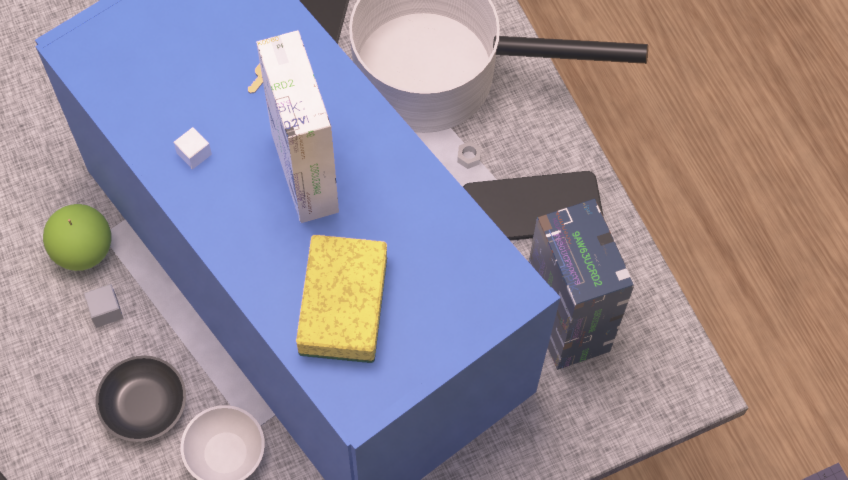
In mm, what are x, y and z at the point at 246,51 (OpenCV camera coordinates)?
(-175, -185, 1464)

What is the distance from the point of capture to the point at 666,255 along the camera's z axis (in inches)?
103.64

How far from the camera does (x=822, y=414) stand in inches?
98.98

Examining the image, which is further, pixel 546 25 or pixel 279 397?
pixel 546 25

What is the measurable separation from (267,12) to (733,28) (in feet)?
5.08

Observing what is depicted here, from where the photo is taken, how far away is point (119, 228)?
1676 mm

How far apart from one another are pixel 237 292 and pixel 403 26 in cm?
54.6

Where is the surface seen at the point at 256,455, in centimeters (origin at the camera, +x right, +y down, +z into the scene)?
(-17.5, 22.5, 155.2)

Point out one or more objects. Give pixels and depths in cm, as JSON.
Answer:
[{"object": "bowl", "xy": [140, 398], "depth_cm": 159.1}, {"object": "cube", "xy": [103, 305], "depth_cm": 160.6}]

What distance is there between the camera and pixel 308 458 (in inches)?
61.82

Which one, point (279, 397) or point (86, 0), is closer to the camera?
point (279, 397)

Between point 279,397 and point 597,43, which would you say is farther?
point 597,43

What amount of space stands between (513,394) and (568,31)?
1.41m

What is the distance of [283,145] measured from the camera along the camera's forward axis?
1.31 m

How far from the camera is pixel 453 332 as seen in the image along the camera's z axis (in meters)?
1.34

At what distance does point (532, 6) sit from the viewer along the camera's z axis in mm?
2845

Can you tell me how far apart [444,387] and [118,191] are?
18.24 inches

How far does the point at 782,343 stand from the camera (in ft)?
8.42
